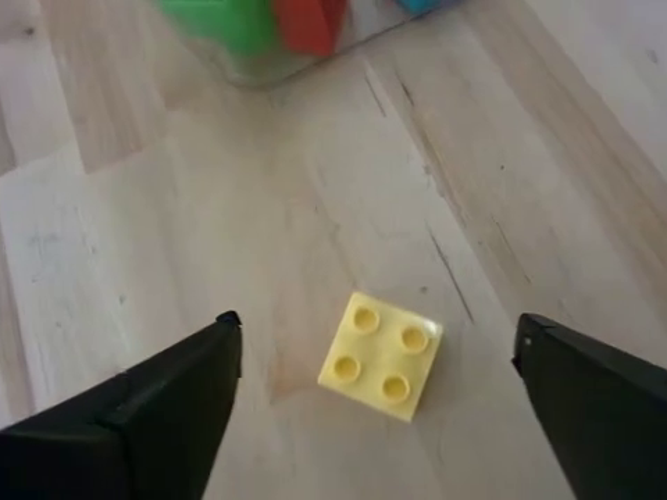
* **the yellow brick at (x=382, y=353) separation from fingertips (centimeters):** 3.0
